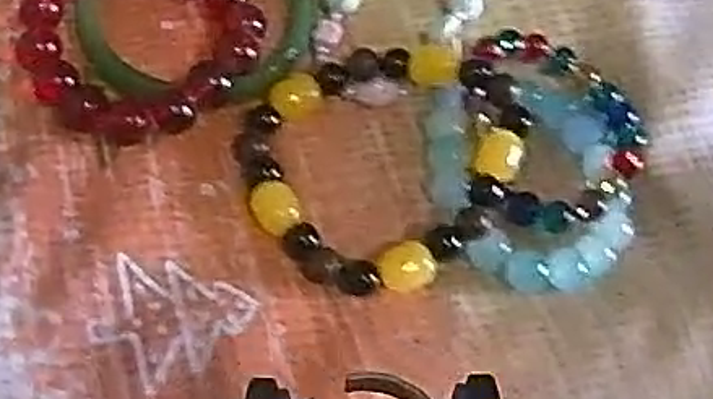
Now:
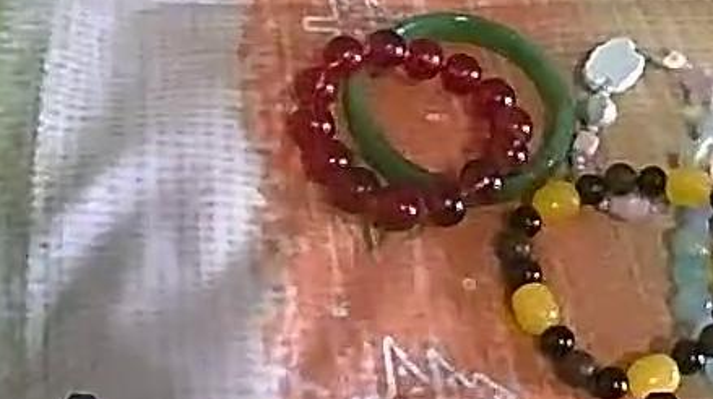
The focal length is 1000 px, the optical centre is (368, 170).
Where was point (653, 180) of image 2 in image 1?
[397, 62]
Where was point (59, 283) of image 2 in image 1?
out of view
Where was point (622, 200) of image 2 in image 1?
[367, 86]
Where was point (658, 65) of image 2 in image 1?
out of view
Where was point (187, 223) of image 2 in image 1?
out of view
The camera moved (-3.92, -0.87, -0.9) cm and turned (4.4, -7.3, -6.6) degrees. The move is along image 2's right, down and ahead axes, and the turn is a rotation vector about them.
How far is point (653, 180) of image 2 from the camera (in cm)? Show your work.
Match in image 1: (397, 62)
Lens distortion: too large to triangulate
Estimated depth ≈ 29.3 cm
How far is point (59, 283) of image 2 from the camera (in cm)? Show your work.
Match in image 1: out of view, so can't triangulate
Estimated depth ≈ 25.6 cm
